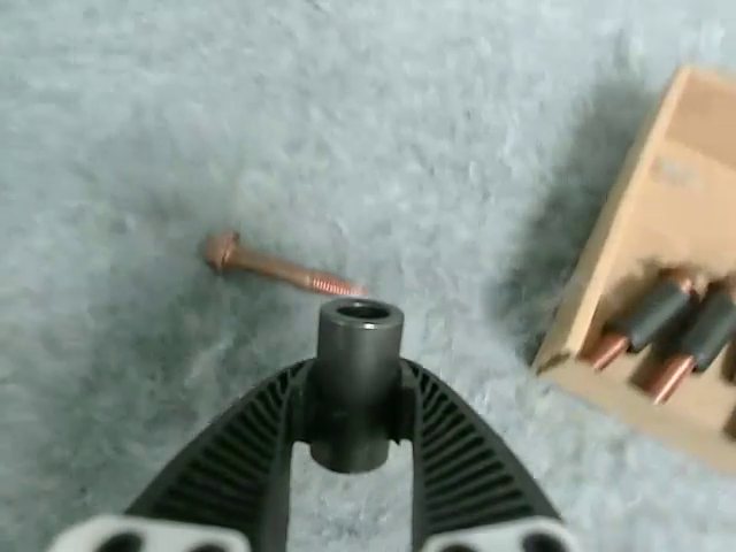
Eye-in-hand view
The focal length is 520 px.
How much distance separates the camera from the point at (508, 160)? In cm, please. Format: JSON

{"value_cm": 25.2}

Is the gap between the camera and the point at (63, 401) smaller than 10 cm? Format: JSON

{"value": false}

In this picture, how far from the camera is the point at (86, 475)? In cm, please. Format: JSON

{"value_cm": 19.1}

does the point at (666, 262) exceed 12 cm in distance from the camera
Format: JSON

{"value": true}

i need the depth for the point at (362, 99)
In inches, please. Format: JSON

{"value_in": 10.4}

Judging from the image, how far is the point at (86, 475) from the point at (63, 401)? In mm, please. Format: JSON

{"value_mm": 30}

